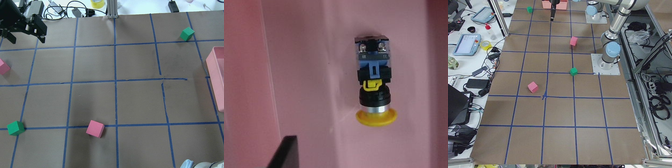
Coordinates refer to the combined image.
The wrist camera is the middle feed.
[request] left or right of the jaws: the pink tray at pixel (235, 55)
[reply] With the gripper as reference, the pink tray at pixel (235, 55) sits to the left.
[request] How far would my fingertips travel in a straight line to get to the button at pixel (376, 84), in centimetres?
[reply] Straight-line range from the fingertips to the button at pixel (376, 84): 6.0 cm.
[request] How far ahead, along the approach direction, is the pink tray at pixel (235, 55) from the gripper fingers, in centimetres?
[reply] Counting only the direction the gripper points, the pink tray at pixel (235, 55) is ahead of the jaw tips by 3.8 cm.
